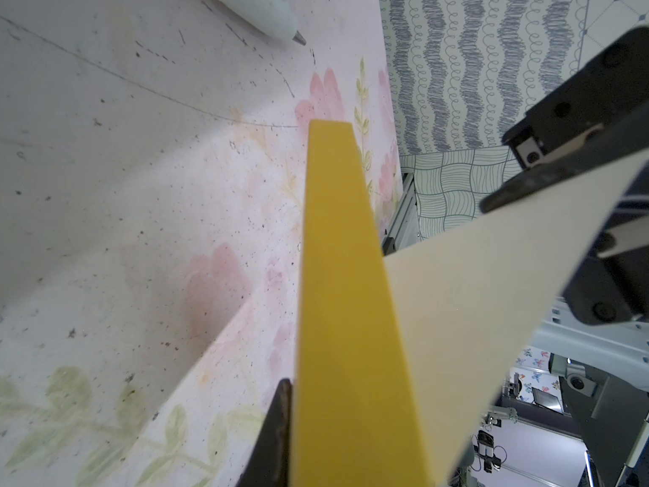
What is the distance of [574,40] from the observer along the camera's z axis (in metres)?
0.43

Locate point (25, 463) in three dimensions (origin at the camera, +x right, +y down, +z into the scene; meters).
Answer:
(-0.119, 0.082, 0.108)

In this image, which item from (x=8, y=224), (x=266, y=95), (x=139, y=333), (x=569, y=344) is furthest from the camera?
(x=569, y=344)

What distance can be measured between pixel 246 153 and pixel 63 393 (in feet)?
0.52

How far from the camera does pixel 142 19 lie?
0.445ft

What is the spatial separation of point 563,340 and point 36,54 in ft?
1.63

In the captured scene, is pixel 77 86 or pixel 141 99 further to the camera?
pixel 141 99

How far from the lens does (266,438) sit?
2.75 inches

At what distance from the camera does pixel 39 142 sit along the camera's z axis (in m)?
0.10

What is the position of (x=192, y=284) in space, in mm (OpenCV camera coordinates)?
(-82, 23, 171)

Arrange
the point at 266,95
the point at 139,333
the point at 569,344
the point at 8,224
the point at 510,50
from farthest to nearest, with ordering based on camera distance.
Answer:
1. the point at 510,50
2. the point at 569,344
3. the point at 266,95
4. the point at 139,333
5. the point at 8,224

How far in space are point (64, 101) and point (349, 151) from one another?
0.13 m

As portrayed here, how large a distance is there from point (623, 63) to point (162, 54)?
0.688 feet

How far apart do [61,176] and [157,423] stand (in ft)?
0.42

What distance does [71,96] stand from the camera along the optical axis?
0.11 meters

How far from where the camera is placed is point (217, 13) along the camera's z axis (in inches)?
6.90

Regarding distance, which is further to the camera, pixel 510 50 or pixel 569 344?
pixel 510 50

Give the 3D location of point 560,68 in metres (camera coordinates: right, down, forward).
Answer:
(0.365, -0.256, 0.454)

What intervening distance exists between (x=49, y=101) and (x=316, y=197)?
128mm

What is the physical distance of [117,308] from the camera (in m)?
0.13

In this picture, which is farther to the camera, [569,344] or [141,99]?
[569,344]

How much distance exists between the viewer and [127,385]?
0.462 feet

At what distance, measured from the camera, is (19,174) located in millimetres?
101
